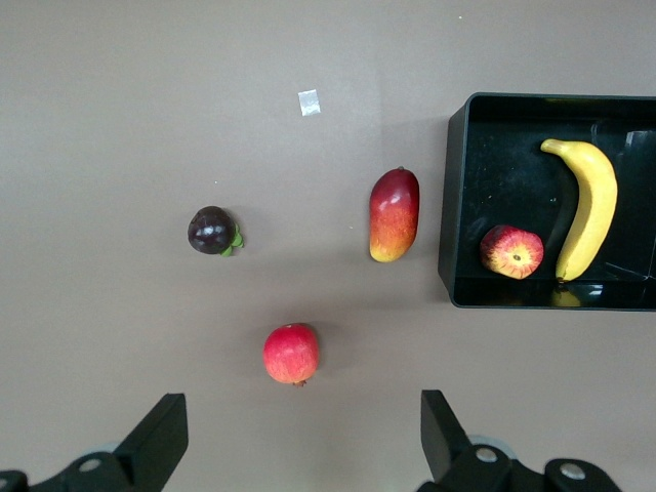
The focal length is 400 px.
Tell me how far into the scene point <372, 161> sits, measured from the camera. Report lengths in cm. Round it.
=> That's 53 cm.
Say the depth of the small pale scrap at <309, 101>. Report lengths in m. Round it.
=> Roughly 0.51 m.
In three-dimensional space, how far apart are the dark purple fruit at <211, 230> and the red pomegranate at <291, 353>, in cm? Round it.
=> My estimate is 19 cm.
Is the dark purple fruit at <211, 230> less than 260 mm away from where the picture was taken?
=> nope
